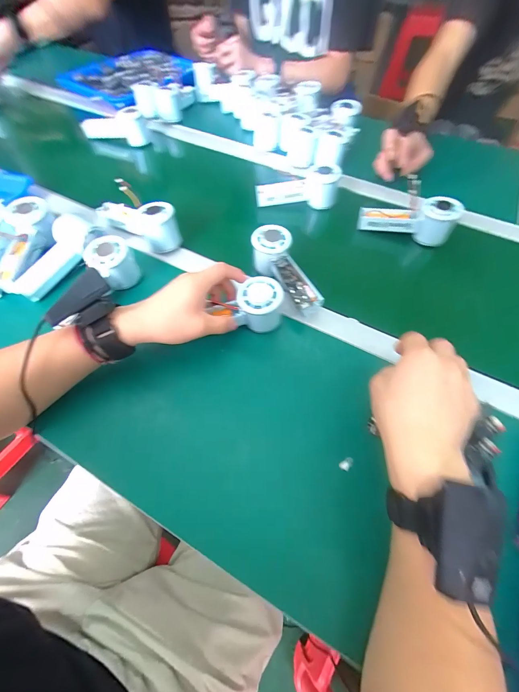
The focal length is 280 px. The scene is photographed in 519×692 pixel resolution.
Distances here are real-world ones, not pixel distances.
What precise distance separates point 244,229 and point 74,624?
1.081 m

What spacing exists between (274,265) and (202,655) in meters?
0.498

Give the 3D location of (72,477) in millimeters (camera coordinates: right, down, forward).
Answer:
(-314, 221, 470)

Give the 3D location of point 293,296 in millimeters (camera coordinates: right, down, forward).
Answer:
(47, -70, 396)

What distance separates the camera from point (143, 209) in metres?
0.443

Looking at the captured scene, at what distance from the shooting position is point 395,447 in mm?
242

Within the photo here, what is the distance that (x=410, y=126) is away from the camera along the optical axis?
61.7 centimetres

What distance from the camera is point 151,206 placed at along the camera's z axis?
444 mm

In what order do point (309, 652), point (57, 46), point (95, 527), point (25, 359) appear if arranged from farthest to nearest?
point (57, 46) → point (309, 652) → point (95, 527) → point (25, 359)

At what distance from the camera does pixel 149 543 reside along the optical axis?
0.460 metres

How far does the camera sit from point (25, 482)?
3.250ft

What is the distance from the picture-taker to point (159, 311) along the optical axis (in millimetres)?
317

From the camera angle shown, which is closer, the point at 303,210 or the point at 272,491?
the point at 272,491

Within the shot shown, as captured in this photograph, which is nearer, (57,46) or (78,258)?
(78,258)

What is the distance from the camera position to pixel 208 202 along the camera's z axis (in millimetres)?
1015

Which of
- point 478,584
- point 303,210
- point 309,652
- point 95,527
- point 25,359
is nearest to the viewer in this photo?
point 478,584

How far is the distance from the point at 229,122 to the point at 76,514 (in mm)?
960

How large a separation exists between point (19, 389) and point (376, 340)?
1.437 ft

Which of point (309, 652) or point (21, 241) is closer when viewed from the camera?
point (21, 241)

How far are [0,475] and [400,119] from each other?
1.449 m

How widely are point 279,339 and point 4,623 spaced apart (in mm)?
390

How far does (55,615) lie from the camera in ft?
1.095

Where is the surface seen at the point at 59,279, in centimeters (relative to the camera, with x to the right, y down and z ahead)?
(-30.8, -10.3, 43.1)
